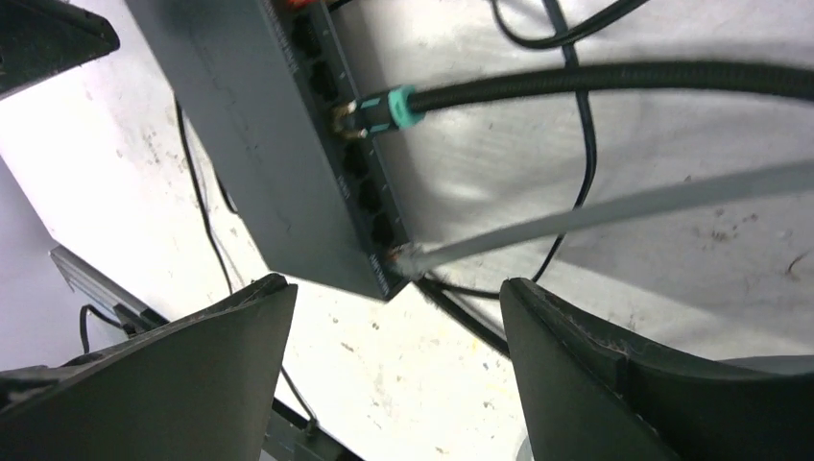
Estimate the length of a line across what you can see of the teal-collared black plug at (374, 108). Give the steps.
True span ~ 1.2 cm
Endpoints: (371, 95), (382, 132)
Apparent span = sqrt((382 - 371)**2 + (132 - 95)**2) = 39 px
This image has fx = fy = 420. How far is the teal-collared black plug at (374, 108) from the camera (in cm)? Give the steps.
Distance = focal length * true span / apparent span = 420 * 1.2 / 39 = 12.9 cm
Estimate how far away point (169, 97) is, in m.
0.251
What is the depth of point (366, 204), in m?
0.159
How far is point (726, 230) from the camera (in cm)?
12.2
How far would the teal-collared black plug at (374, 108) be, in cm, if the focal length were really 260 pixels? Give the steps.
Distance = focal length * true span / apparent span = 260 * 1.2 / 39 = 8.0 cm
